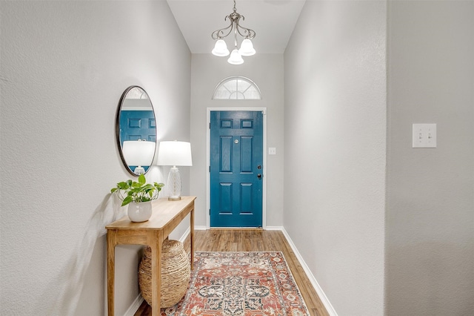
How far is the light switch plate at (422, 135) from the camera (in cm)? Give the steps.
Edge pixels: (424, 123), (424, 148)
Actual span ≈ 11.9 cm
Span in pixels = 148 - 123 = 25 px
Focal length ≈ 240 px
Depth = focal length × actual span / span in pixels = 240 × 11.9 / 25 = 114.2 cm
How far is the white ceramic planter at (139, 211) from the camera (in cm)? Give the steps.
Edge pixels: (127, 211), (152, 211)
Actual span ≈ 15.9 cm
Span in pixels = 152 - 127 = 25 px
Depth = focal length × actual span / span in pixels = 240 × 15.9 / 25 = 152.6 cm
